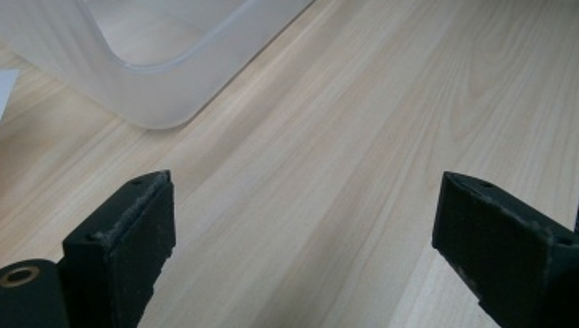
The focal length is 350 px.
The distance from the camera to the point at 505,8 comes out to 29cm.
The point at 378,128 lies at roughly 20cm from the camera.
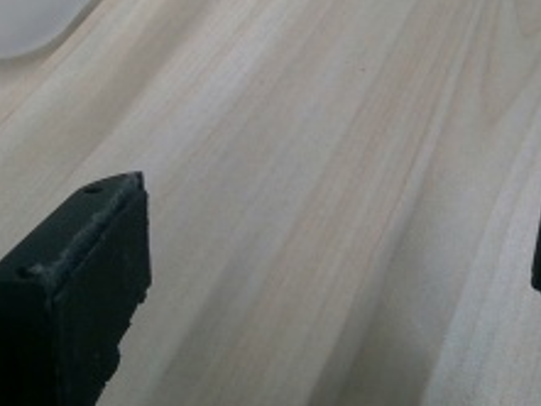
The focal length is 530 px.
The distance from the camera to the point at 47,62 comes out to 16cm.
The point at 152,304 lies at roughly 13cm from the camera.
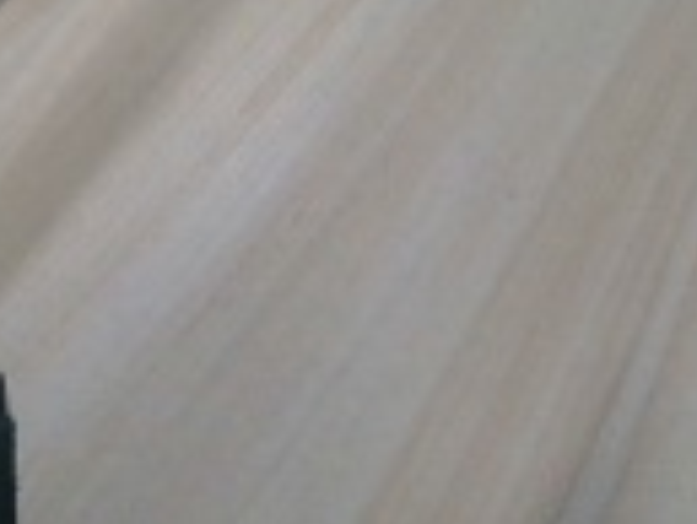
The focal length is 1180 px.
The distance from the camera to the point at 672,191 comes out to 18cm.
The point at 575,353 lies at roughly 16cm from the camera.
